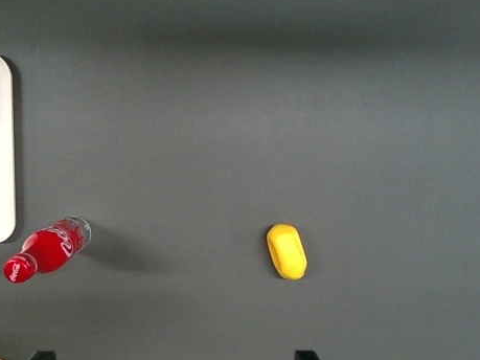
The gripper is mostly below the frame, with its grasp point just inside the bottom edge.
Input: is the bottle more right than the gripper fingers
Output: No
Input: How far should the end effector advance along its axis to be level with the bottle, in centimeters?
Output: 31.1 cm
